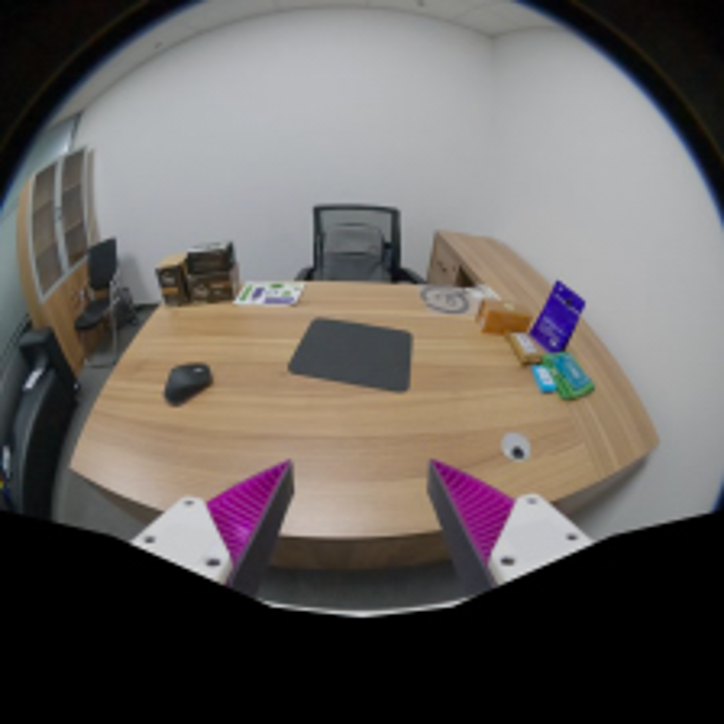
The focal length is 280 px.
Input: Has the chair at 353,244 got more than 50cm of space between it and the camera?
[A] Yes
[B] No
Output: A
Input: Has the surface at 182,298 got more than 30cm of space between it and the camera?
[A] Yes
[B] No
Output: A
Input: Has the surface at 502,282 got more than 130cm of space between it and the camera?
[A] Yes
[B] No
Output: B
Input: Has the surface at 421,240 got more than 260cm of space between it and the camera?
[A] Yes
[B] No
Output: B
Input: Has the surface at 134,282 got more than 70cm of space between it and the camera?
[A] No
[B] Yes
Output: B
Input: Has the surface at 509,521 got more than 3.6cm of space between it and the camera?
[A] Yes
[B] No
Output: A
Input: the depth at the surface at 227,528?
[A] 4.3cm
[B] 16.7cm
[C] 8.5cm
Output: C
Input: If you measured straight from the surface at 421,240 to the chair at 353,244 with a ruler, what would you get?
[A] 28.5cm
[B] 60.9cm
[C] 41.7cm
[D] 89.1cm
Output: D
